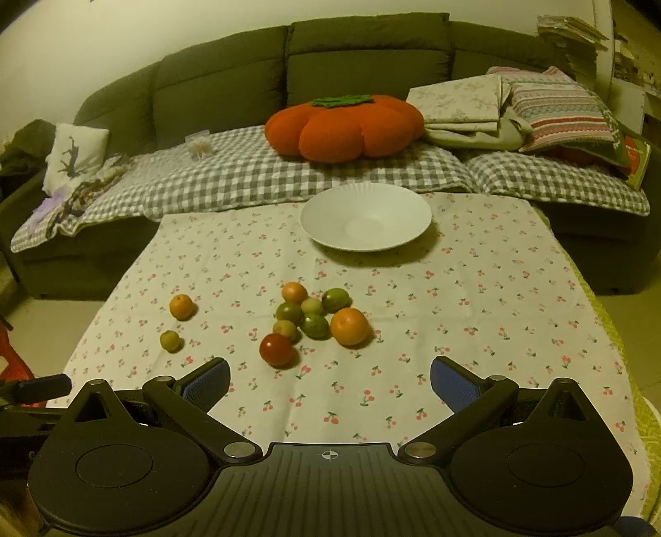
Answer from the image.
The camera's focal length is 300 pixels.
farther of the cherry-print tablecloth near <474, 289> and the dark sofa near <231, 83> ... the dark sofa
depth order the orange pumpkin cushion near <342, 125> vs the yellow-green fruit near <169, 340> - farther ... the orange pumpkin cushion
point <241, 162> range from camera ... 25.1in
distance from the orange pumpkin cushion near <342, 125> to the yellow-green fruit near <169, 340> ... 18.9in
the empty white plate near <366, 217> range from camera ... 20.7in
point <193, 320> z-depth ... 15.6in
